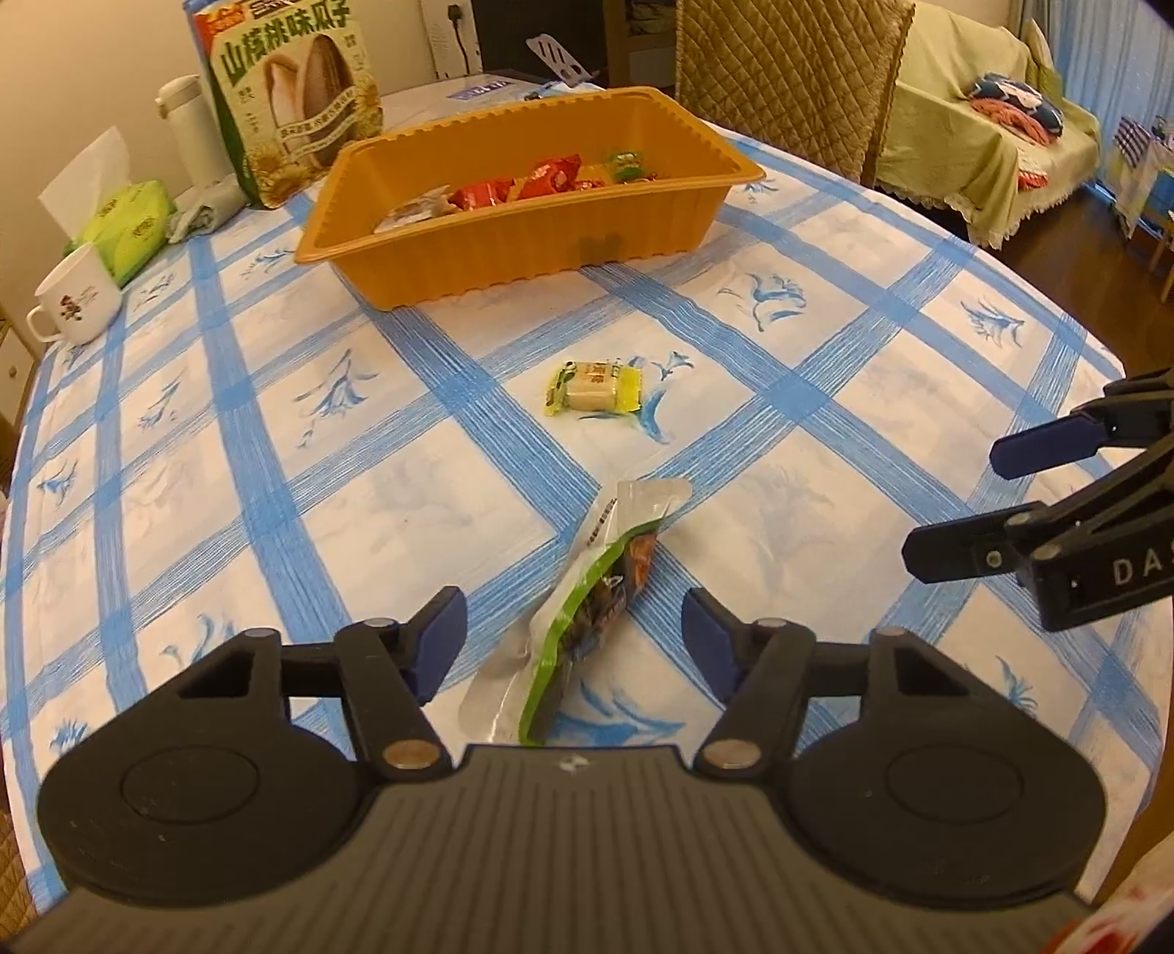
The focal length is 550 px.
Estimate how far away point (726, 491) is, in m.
0.223
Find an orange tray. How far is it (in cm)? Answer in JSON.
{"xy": [513, 243], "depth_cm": 29.3}
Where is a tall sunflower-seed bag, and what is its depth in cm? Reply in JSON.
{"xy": [293, 96], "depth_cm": 41.5}
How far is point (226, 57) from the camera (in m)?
0.324
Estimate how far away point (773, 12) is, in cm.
62.3
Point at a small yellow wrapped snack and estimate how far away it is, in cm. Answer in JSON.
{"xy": [596, 386], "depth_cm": 25.0}
